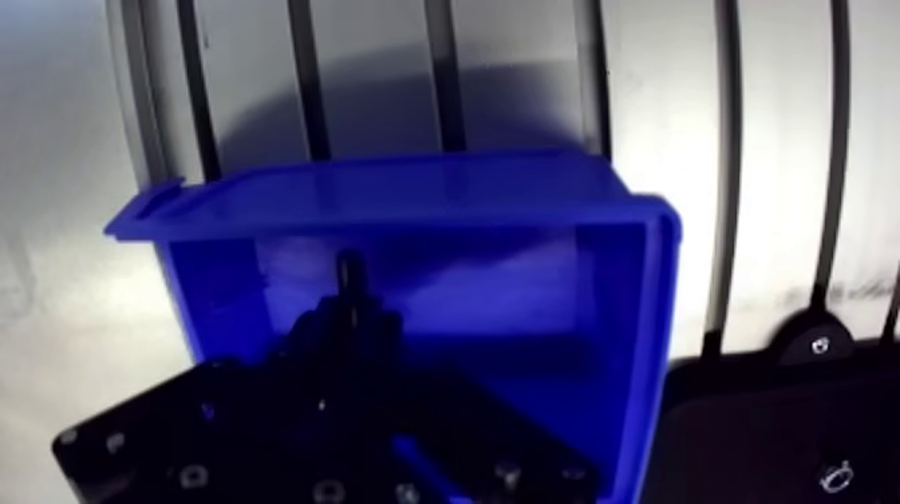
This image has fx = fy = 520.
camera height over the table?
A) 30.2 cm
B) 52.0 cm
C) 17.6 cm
C
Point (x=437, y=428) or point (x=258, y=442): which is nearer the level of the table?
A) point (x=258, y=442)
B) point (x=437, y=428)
B
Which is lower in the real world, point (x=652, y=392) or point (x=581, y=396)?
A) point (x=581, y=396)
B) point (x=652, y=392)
A
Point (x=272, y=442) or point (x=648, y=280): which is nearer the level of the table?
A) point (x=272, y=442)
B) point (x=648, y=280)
B
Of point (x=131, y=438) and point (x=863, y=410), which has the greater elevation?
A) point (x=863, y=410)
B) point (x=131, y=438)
B
